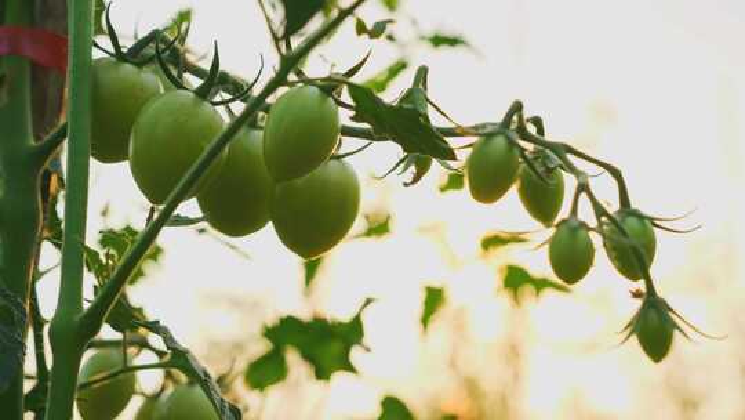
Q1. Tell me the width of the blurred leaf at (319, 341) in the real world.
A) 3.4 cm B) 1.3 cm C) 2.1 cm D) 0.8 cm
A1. A)

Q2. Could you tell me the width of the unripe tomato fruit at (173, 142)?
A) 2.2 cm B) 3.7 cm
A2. B)

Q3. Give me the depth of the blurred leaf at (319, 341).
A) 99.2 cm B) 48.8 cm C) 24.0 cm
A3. A)

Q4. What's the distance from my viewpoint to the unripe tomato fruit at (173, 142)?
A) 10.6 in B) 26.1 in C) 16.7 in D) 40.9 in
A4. B)

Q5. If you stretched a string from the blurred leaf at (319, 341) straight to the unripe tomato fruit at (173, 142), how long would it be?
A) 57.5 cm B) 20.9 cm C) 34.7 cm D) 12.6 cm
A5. C)

